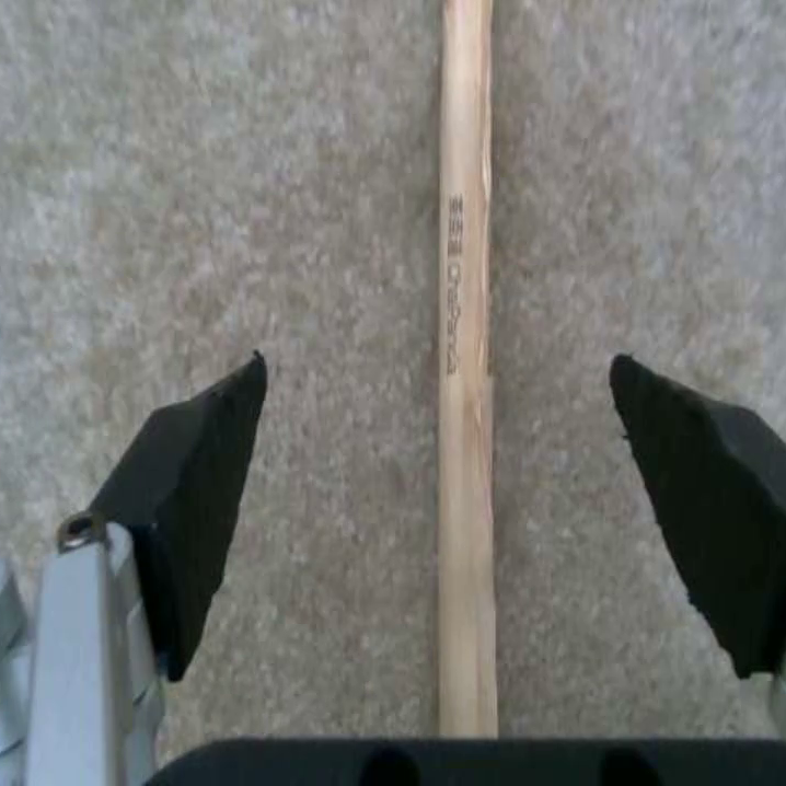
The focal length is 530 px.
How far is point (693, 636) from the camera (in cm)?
13.0
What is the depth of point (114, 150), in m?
0.176
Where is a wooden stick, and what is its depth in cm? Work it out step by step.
Position in the image: (466, 513)
Edge pixels: (440, 367), (487, 367)
Apparent size = 487 - 440 = 47 px
True size ≈ 1.2 cm
Depth = focal length * true size / apparent size = 530 * 1.2 / 47 = 13.5 cm
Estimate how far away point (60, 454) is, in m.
0.176
